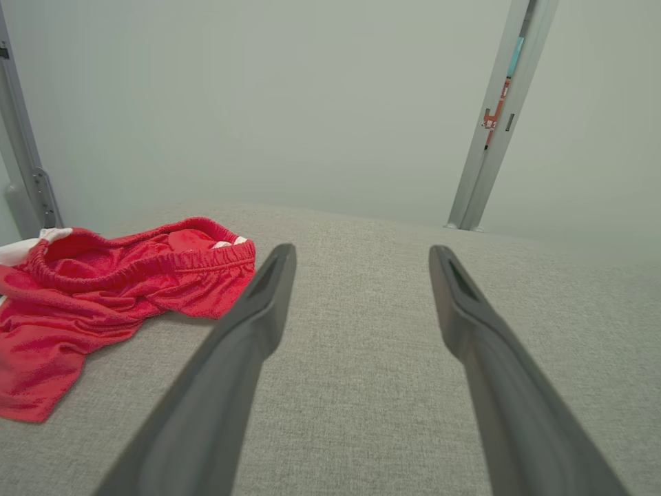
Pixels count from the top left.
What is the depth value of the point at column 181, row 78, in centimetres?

68.2 cm

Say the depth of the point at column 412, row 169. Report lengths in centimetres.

72.0 cm

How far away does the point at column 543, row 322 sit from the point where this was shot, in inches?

11.7 in

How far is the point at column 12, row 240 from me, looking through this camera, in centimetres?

72.0 cm

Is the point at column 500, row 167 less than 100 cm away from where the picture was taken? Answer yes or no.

Yes

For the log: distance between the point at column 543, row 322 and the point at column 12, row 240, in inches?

38.1 in

